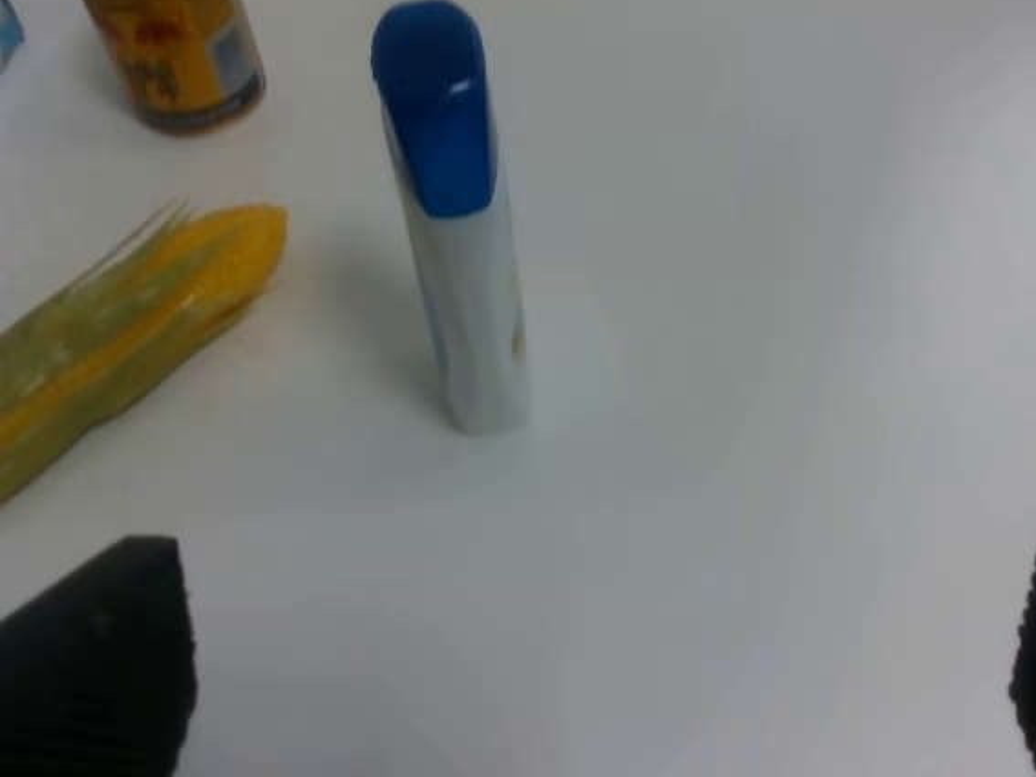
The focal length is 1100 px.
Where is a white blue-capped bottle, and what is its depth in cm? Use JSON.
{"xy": [428, 46], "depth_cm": 31.5}
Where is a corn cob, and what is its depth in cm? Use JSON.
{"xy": [106, 339], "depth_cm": 42.2}
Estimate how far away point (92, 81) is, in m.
0.565
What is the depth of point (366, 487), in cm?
42.3
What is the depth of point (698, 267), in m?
0.484
